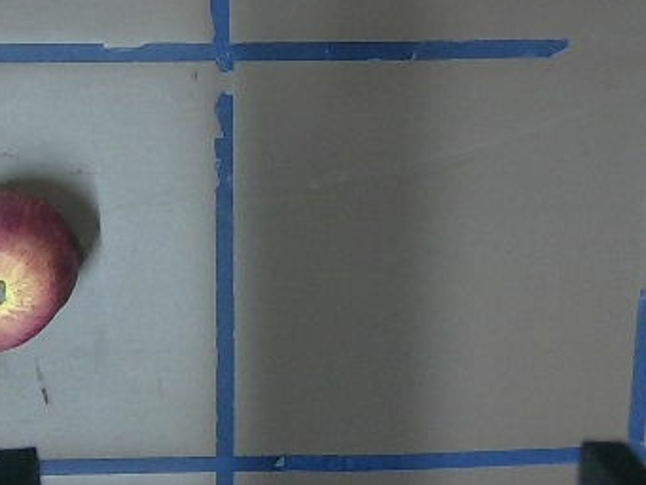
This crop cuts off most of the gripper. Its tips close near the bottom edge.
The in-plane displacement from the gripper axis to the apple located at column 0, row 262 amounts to 12.7cm to the left and 2.7cm down.
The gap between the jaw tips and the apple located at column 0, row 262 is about 29.0cm.
